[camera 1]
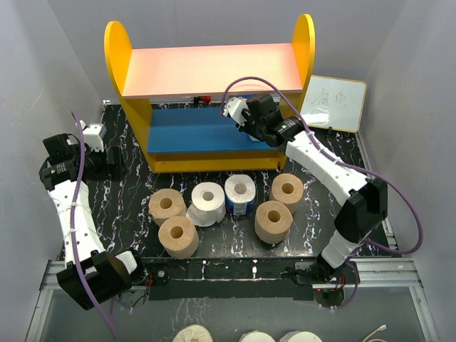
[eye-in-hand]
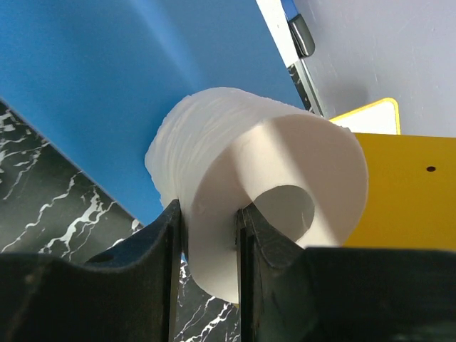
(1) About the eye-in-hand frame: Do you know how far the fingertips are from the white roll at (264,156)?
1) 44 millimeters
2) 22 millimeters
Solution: 1)
